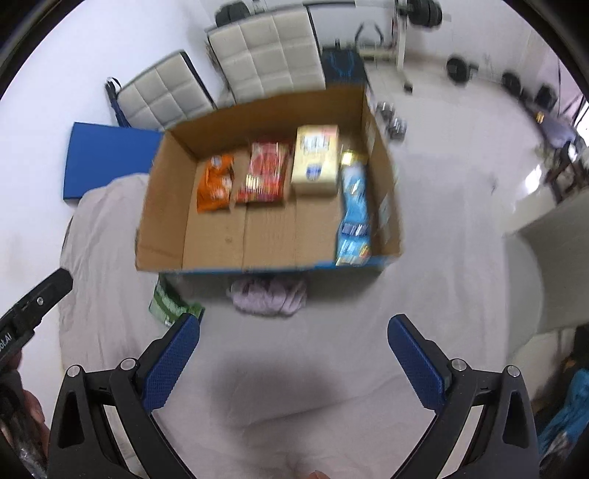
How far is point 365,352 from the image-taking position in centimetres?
27.0

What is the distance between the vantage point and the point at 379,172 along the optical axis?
0.260 meters

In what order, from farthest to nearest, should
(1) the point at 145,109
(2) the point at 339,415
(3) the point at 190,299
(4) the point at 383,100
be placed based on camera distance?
(4) the point at 383,100 > (1) the point at 145,109 > (3) the point at 190,299 > (2) the point at 339,415

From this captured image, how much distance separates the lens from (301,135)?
0.313 metres

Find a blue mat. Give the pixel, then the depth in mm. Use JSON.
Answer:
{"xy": [107, 158], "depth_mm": 573}

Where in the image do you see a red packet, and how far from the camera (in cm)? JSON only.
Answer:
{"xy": [265, 173], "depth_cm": 33.7}

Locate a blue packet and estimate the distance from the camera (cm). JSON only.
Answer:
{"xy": [353, 214], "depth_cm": 29.4}

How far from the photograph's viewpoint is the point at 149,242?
0.285m

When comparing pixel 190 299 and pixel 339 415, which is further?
pixel 190 299

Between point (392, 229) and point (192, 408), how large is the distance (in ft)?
1.343

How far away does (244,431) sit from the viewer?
26.7 centimetres

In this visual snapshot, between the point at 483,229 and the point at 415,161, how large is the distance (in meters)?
0.161

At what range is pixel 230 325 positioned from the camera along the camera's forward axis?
0.318m

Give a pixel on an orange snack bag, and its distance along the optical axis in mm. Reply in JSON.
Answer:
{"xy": [215, 182], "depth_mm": 348}

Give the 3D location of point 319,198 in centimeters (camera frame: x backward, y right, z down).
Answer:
(-33.5, 3.9, -7.6)

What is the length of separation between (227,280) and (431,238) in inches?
12.28

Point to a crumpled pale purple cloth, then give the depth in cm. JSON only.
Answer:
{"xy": [269, 297], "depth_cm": 28.8}

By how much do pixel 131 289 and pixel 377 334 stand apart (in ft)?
1.497

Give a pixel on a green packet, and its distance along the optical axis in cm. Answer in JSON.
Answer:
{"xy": [171, 306], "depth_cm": 31.2}

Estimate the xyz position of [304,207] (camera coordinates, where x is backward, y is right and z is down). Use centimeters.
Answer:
(-33.7, 1.7, -6.2)

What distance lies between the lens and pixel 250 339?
0.307 metres

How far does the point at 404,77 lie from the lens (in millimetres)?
1203

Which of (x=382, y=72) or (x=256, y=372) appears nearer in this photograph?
(x=256, y=372)
